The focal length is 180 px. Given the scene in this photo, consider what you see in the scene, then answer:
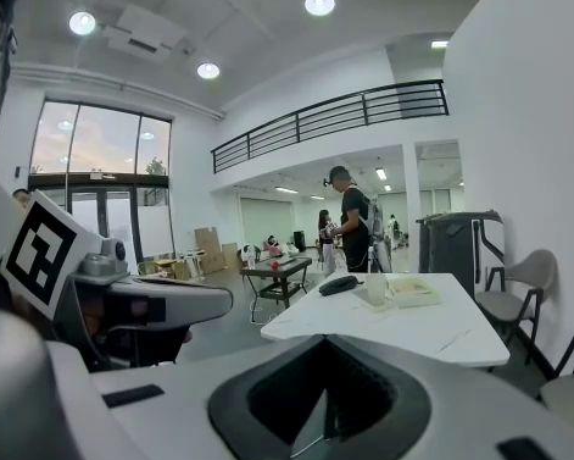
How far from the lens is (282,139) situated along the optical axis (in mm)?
4289

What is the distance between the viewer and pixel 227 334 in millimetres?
2011

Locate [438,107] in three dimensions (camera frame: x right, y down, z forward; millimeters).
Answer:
(2537, -2289, 2305)

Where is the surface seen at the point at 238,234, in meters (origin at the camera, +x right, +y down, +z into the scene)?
(-1.757, 0.161, 6.701)

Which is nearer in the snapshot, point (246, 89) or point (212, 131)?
point (246, 89)

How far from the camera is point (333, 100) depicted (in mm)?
3479

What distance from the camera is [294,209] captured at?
784.5 cm

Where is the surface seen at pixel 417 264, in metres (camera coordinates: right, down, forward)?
(2.132, 0.540, 2.521)

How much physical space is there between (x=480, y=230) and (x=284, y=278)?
1848mm

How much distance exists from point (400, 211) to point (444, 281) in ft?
19.95

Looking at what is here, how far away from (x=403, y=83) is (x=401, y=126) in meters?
0.99

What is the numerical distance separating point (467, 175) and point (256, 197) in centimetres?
648.2

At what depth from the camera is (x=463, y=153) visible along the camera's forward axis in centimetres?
191.3

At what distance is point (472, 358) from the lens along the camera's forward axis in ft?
0.71

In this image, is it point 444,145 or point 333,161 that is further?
point 333,161

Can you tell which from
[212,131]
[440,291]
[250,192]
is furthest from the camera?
[250,192]

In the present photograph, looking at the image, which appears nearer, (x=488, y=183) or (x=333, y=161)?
(x=488, y=183)

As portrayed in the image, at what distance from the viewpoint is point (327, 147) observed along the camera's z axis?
11.540 ft

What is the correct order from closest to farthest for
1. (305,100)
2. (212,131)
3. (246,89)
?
(305,100) < (246,89) < (212,131)

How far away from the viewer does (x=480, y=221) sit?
1011 mm

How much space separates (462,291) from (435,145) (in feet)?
10.89

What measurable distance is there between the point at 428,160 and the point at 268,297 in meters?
4.40

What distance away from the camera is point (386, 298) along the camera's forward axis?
593 mm
